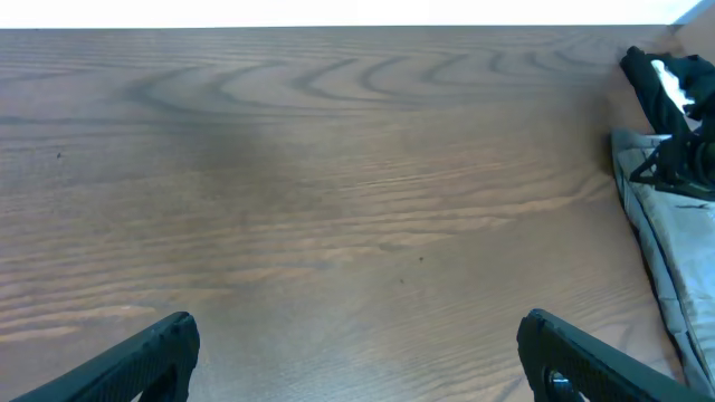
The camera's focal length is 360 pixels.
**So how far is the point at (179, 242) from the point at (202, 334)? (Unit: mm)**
96mm

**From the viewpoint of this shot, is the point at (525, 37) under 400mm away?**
no

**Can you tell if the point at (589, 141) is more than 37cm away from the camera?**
yes

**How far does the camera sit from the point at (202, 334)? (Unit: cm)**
35cm

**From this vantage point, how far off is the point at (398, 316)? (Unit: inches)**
16in

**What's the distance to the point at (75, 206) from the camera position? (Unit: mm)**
361mm

